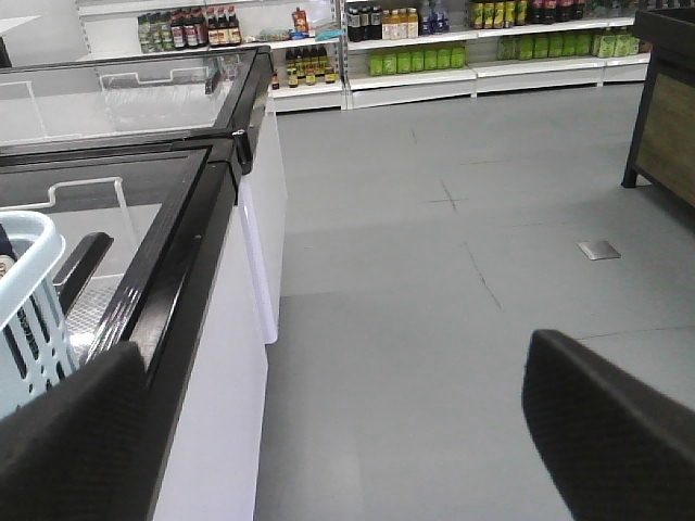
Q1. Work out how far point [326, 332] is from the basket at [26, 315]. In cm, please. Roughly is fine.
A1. 145 cm

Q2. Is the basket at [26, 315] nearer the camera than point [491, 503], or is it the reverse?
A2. the basket at [26, 315]

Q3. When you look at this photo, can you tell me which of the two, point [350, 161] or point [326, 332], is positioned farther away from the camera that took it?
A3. point [350, 161]

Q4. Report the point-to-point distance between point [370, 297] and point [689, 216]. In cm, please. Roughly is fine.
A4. 139 cm

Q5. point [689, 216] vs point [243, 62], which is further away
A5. point [689, 216]

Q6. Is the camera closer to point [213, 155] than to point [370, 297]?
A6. yes

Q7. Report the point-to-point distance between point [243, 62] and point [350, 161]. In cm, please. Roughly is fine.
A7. 153 cm

